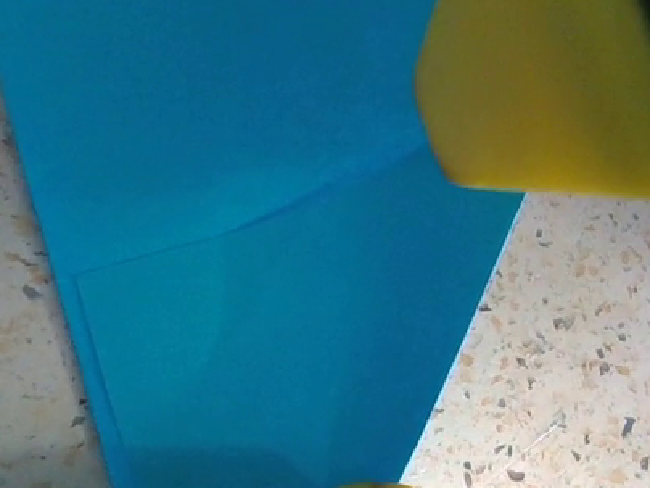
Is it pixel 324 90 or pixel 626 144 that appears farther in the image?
pixel 324 90

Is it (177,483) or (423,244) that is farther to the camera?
(423,244)

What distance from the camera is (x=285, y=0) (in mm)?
145

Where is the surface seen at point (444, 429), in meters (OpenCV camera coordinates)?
(0.024, 0.038, 0.124)

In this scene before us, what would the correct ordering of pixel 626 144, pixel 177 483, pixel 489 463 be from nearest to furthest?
pixel 626 144
pixel 177 483
pixel 489 463

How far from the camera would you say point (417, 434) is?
12.2cm

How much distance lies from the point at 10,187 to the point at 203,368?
4.6 centimetres

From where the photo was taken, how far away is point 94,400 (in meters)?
0.105

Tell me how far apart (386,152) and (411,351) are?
45 mm

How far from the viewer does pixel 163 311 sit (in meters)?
0.113

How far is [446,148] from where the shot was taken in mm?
75

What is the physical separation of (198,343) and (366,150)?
56 mm

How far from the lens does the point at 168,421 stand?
10.6cm

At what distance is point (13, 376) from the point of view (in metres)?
0.103

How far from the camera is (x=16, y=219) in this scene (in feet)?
0.366

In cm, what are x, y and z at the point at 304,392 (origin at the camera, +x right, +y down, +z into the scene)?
(-0.4, 2.8, 11.6)

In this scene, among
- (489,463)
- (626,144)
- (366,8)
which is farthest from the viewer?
(366,8)

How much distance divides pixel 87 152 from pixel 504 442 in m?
0.100

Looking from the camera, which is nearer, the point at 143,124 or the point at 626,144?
the point at 626,144

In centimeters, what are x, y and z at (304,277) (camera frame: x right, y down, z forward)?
(-0.4, 0.7, 12.4)

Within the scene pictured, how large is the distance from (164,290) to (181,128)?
0.033 metres

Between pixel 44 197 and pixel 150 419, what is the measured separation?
4.3 cm

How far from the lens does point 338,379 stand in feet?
0.390
